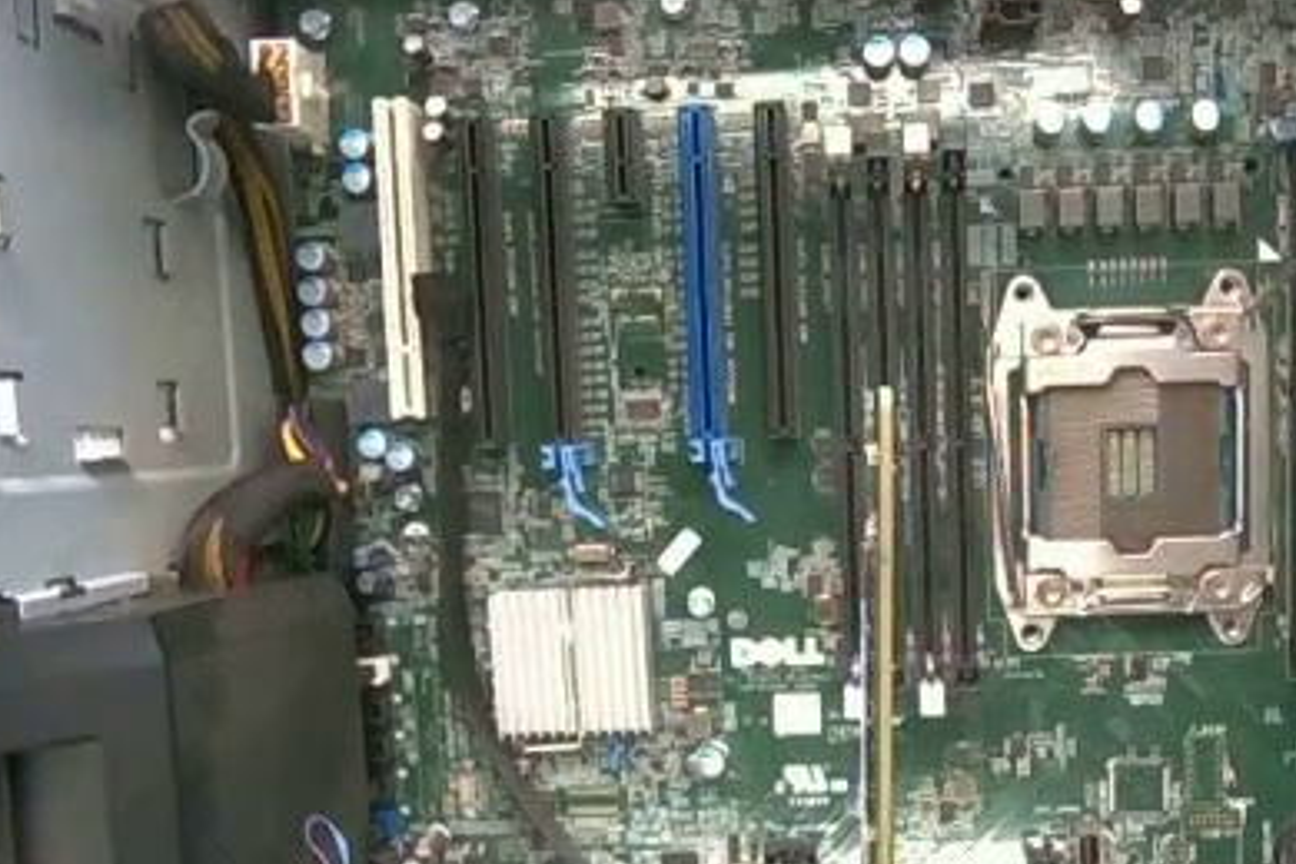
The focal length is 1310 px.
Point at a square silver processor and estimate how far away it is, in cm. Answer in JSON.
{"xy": [1128, 436], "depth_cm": 36.1}
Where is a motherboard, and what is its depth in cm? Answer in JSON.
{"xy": [1081, 194], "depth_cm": 35.2}
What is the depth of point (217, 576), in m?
0.307
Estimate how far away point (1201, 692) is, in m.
0.370
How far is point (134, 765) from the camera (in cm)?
25.7
